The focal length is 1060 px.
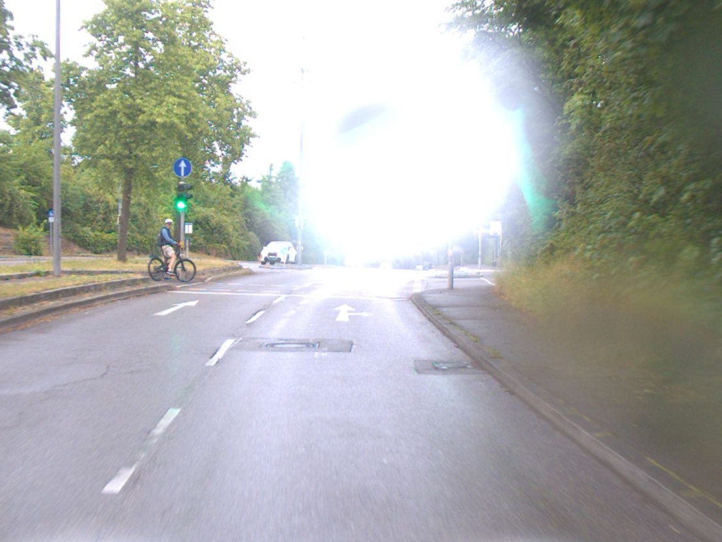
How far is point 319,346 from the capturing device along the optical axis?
47.0 feet

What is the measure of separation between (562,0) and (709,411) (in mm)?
3854

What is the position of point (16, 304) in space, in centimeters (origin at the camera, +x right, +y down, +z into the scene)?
(-573, 54, 1733)

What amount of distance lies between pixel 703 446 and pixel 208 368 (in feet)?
20.6

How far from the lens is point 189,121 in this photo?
116 ft

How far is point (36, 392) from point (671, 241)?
26.5ft

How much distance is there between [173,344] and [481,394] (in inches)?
218

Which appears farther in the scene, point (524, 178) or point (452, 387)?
point (524, 178)

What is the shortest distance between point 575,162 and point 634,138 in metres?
3.72

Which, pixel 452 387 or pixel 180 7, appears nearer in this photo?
pixel 452 387

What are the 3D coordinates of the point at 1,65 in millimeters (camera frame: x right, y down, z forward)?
(-5400, -2936, 15545)

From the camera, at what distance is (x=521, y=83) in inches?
895

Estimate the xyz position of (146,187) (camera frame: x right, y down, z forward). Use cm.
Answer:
(-882, -328, 4306)

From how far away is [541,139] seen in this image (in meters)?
24.8

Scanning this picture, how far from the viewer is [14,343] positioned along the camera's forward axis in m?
13.7

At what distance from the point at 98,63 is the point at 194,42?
8320mm

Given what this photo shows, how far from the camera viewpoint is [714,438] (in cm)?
722

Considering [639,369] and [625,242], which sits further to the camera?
[625,242]

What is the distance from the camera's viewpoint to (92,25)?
115 ft

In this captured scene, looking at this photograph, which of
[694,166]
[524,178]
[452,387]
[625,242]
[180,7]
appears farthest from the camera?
[180,7]

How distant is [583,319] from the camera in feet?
47.6

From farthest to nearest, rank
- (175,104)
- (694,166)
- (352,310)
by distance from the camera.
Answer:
1. (175,104)
2. (352,310)
3. (694,166)

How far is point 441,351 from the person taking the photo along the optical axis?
1430 cm
